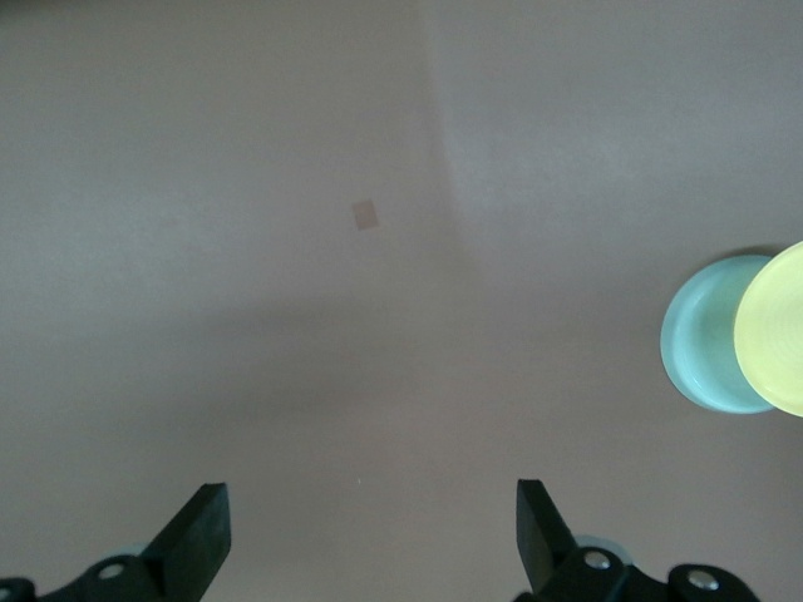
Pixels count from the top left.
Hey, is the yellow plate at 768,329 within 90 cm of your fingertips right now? Yes.
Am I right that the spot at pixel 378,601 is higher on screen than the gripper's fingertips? No.
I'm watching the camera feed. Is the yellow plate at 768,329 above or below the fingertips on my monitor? Above.
